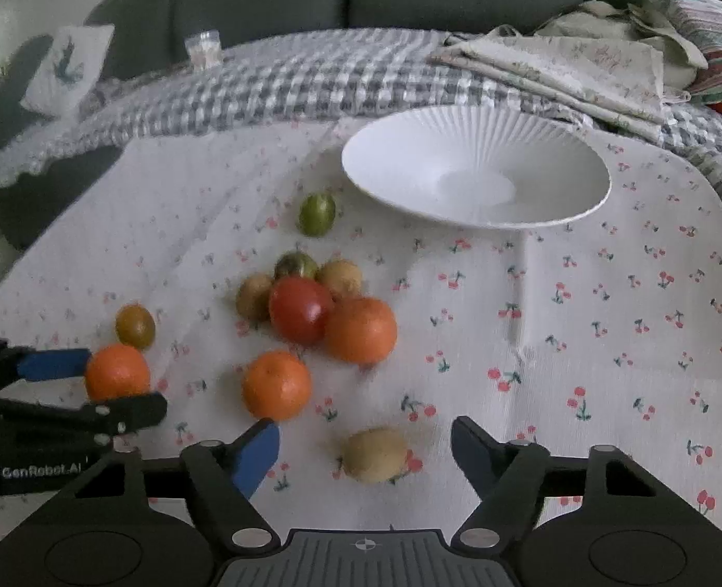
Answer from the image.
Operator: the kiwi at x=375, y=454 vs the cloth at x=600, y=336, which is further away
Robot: cloth
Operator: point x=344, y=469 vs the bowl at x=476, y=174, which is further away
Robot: bowl at x=476, y=174
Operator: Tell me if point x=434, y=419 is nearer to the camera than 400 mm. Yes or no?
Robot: Yes
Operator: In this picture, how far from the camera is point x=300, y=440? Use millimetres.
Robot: 179
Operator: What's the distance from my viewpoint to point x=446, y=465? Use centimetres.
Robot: 16.0
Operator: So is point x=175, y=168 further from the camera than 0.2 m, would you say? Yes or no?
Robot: Yes
